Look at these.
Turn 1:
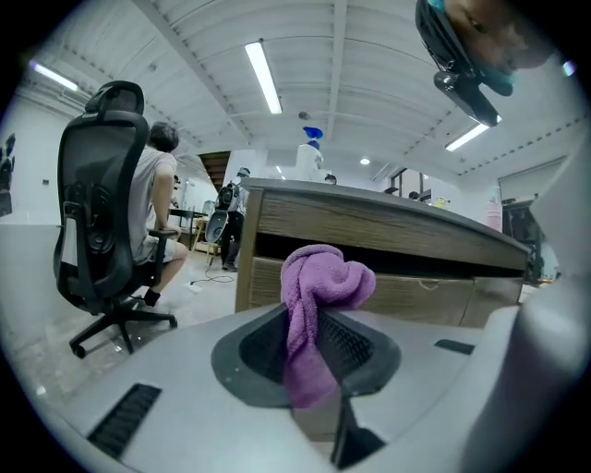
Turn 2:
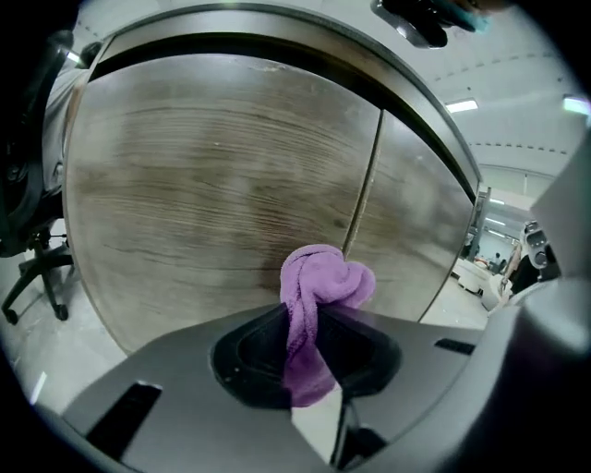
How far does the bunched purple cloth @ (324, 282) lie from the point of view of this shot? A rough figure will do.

4 inches.

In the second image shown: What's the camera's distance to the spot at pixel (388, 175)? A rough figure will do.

5 inches.

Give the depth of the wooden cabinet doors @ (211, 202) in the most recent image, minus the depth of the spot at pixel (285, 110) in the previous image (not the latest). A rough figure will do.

-75 inches.

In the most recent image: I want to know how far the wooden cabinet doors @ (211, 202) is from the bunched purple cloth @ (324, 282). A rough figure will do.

4 inches.

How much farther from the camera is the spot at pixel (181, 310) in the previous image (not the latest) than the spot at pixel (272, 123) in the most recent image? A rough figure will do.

27 inches.

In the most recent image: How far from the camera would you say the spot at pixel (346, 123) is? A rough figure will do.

4 inches.

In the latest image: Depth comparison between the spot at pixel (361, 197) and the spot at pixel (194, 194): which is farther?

The spot at pixel (361, 197).

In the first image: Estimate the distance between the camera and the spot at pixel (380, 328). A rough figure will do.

2 inches.

